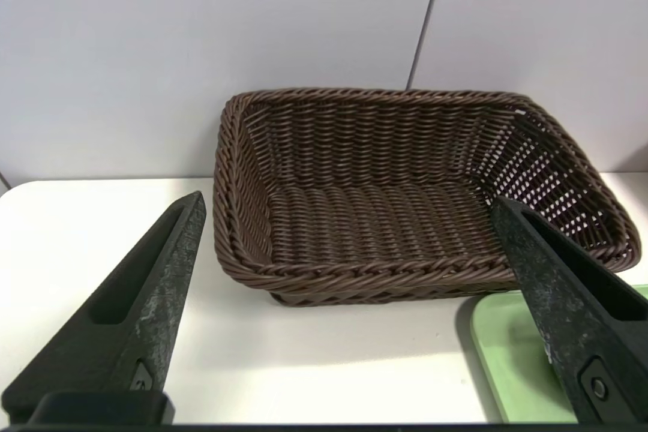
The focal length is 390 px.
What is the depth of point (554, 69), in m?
0.360
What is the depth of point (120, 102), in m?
0.346
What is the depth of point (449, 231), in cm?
37.5
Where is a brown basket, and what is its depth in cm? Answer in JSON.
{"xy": [390, 270], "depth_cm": 23.9}
